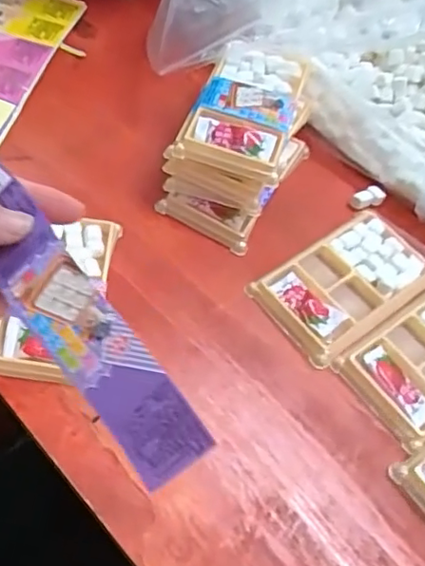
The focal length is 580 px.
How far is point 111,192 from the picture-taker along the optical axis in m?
0.47

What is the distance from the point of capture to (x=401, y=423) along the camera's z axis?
40.8 cm

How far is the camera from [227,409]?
39.3cm

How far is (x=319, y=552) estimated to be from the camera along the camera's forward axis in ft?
1.18

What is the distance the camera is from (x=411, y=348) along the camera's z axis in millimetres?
443

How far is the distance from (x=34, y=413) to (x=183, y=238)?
0.603ft

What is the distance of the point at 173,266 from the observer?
445 millimetres

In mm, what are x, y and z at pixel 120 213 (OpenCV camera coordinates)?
(-76, -55, 457)

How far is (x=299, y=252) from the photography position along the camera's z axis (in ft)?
1.52

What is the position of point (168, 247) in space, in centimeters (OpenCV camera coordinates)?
(-3.7, -2.8, 45.5)

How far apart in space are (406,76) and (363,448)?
0.35 metres

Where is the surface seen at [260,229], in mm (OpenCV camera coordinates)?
(35, -43, 481)

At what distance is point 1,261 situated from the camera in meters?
0.26

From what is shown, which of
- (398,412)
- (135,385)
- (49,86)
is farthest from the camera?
(49,86)

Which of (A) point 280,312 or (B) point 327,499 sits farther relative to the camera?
(A) point 280,312

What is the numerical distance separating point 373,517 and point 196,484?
0.11 m

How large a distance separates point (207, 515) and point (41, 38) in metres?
0.45

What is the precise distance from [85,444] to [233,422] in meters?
0.10

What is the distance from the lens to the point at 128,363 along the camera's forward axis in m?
0.25

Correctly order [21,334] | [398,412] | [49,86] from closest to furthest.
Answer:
[21,334] → [398,412] → [49,86]

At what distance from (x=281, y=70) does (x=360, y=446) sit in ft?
0.96

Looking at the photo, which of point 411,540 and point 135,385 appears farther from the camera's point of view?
point 411,540

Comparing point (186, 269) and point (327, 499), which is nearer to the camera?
point (327, 499)
